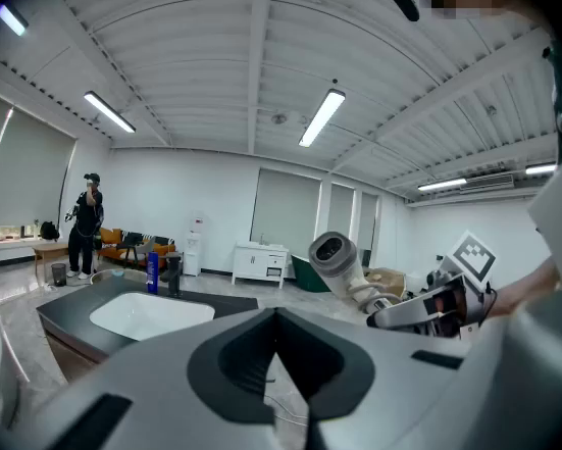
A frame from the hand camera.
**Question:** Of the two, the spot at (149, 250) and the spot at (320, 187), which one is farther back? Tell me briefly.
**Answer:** Looks like the spot at (320, 187).

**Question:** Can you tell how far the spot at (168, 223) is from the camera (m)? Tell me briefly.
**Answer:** About 2.62 metres from the camera.

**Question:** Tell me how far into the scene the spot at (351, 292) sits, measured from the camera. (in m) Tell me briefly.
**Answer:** Around 0.21 metres.

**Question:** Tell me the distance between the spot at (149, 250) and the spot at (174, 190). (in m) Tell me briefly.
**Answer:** Somewhere around 1.44 metres.

